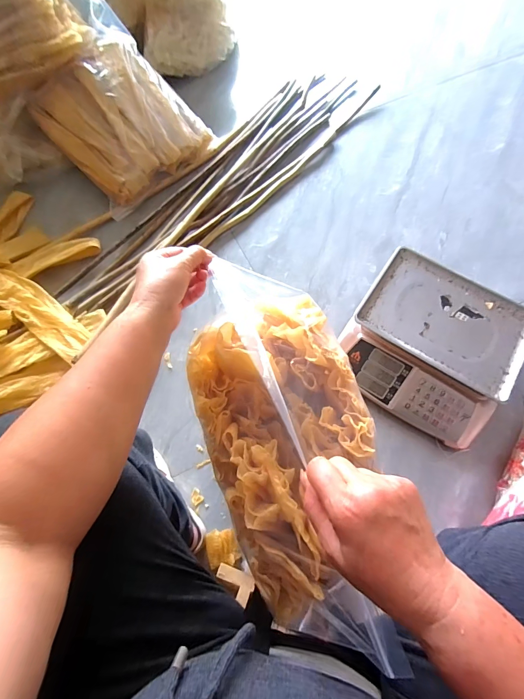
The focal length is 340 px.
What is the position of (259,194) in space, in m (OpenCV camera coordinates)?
(-0.008, -0.457, 1.006)

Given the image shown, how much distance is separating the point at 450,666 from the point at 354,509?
10.2 centimetres

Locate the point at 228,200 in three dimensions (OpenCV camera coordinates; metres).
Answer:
(-0.097, -0.431, 0.988)

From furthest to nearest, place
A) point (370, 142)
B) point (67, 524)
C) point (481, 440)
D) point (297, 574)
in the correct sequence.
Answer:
point (370, 142) > point (481, 440) > point (297, 574) > point (67, 524)

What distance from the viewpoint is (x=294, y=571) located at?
316mm

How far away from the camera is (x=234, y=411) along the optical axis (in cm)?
41.5

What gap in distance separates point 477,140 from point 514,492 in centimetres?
105.7

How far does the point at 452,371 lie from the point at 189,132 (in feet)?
3.147

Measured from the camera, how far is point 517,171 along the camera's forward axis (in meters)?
1.040

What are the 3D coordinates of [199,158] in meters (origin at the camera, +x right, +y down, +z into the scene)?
(-0.192, -0.584, 1.043)

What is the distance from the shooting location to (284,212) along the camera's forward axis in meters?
0.990

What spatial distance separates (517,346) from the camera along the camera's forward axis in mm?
713

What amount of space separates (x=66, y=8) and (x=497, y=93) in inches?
52.66

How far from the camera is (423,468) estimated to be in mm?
728

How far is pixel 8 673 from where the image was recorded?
17.6 cm

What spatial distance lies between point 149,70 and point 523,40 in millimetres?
1413

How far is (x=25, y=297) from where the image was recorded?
81.6 cm

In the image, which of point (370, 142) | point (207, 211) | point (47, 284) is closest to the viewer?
point (47, 284)

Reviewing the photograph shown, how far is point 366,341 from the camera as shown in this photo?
75.6 cm

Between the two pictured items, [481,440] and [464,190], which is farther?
[464,190]

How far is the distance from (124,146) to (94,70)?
0.210 metres

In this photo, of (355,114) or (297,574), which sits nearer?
(297,574)

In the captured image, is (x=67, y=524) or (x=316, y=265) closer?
(x=67, y=524)
